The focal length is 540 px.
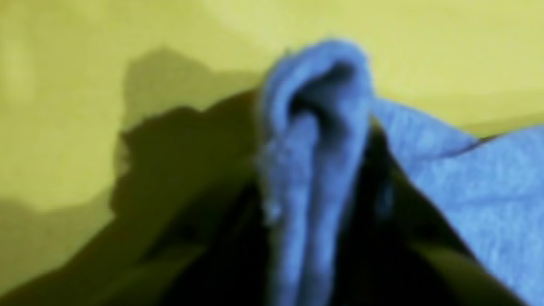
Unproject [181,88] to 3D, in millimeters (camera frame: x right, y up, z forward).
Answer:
(-23, 17, 145)

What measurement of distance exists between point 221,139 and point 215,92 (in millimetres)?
13

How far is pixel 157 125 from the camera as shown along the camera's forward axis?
0.141m

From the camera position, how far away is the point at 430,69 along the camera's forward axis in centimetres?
18.4

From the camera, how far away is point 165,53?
0.145 m

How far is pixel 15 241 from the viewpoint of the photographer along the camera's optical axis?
12.3cm

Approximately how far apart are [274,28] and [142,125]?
1.93 inches

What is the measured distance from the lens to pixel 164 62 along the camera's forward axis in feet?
0.473

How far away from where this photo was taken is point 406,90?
0.584 ft

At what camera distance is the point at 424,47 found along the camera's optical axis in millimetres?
185

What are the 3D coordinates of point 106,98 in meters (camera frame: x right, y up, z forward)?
(-0.040, 0.013, 0.137)

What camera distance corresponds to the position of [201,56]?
0.149m

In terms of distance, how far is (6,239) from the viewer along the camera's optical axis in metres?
0.123

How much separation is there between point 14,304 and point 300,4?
111mm

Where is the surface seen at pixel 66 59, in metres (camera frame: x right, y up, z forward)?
(-0.048, 0.022, 0.134)
